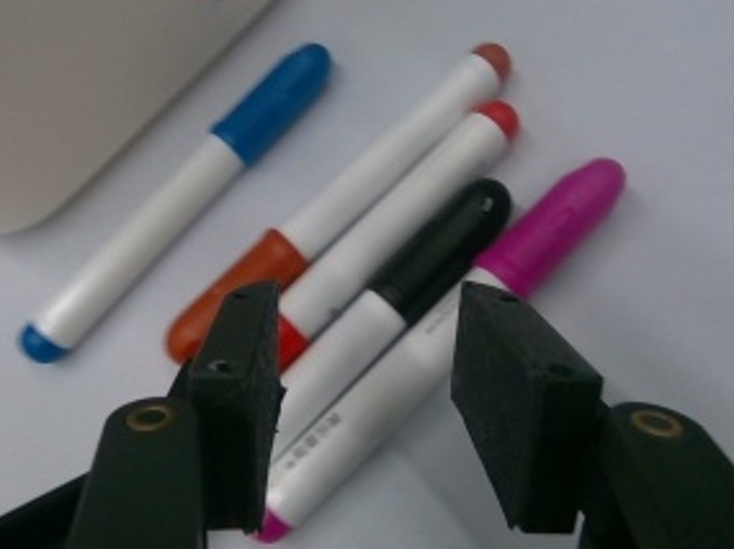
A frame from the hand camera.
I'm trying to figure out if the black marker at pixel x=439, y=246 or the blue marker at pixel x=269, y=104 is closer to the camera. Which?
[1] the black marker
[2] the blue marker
1
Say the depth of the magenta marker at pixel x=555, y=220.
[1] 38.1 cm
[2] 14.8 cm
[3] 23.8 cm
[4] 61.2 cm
2
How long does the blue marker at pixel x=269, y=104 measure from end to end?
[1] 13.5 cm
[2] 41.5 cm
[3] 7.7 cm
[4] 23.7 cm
1
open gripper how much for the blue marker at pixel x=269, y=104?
1.4 cm
